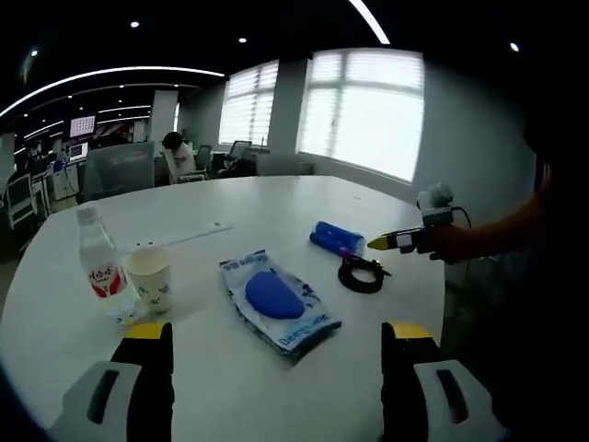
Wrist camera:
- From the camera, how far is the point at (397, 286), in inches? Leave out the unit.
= 13.7
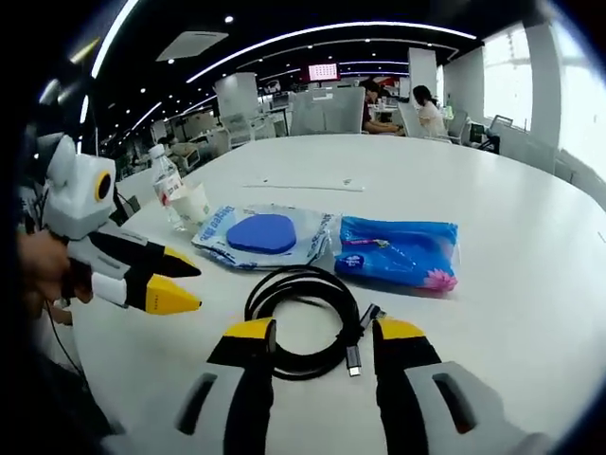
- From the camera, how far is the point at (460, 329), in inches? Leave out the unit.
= 5.7
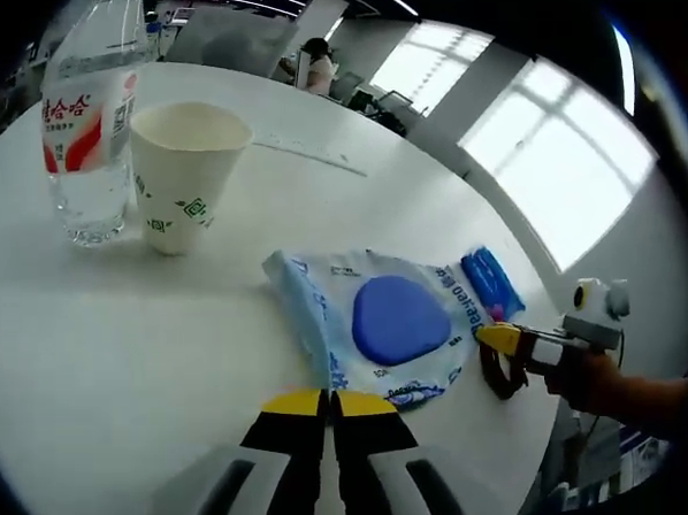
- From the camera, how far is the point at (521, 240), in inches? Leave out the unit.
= 66.2
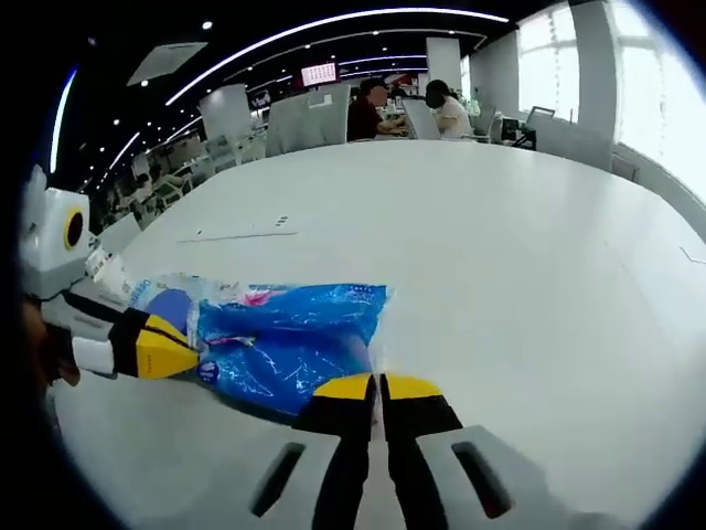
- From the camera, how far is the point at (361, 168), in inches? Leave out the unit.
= 19.4
